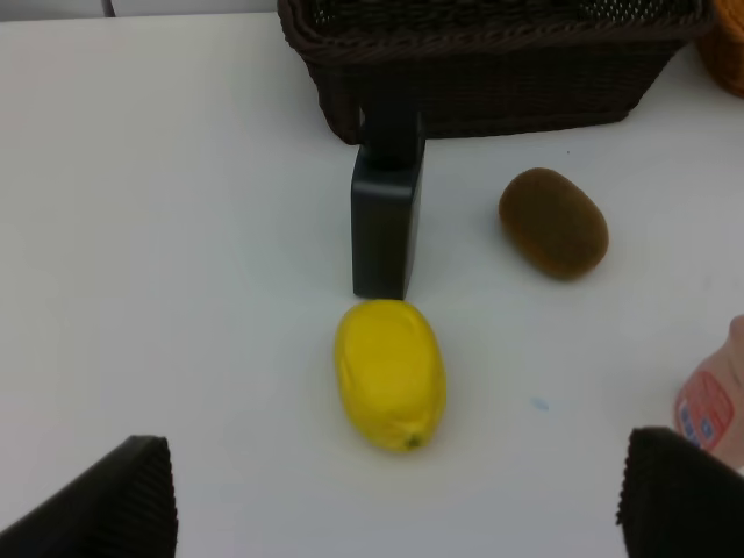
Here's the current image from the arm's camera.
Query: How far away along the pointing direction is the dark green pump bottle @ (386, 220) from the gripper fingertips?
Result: 24.9 cm.
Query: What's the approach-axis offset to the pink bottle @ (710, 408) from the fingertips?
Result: 20.2 cm.
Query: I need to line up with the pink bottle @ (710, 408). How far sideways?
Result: 16.5 cm to the right.
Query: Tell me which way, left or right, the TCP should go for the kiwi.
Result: Right.
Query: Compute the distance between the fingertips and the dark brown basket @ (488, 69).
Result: 39.4 cm.
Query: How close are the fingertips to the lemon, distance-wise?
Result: 24.0 cm.
